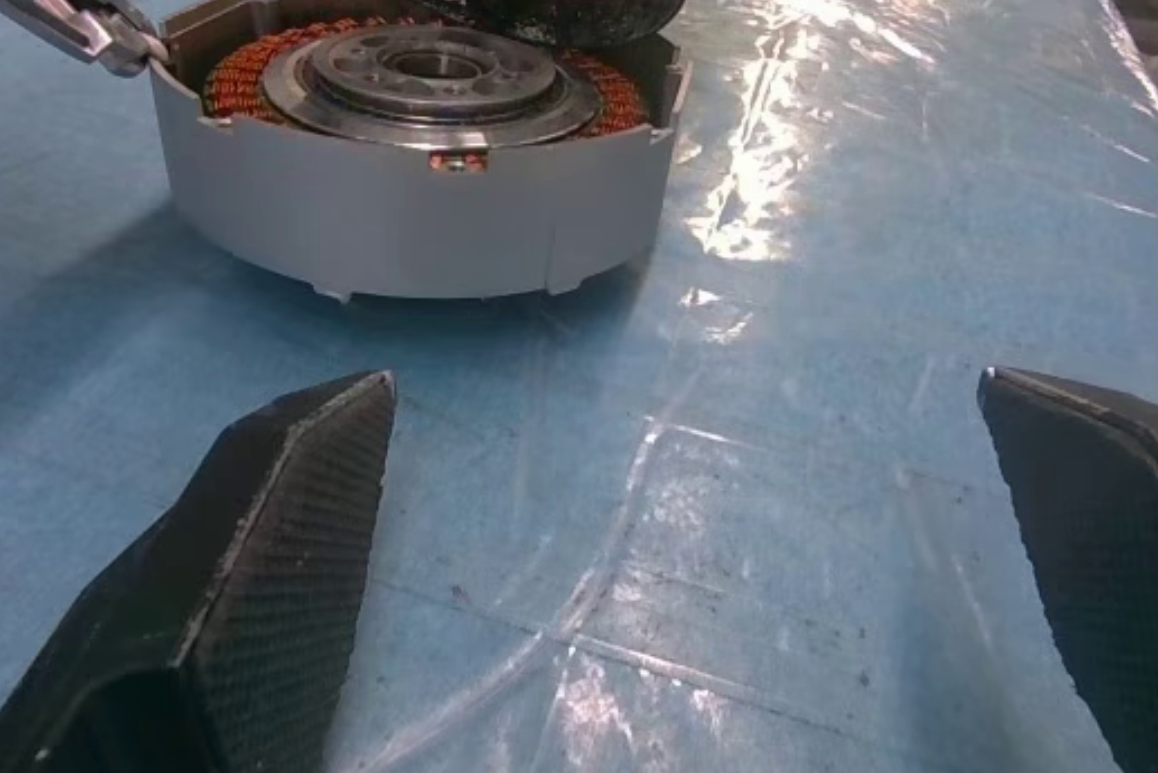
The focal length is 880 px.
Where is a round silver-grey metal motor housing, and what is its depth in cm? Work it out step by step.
Pixel: (440, 213)
Opposite edges: (156, 99), (661, 200)
Size in the image = sqrt((661 - 156)**2 + (200 - 99)**2) = 515 px
Real size ~ 7.9 cm
Distance = focal length * real size / size in the image = 880 * 7.9 / 515 = 13.5 cm
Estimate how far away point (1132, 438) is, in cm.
7.5
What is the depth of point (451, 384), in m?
0.132
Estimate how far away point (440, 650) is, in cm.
9.9
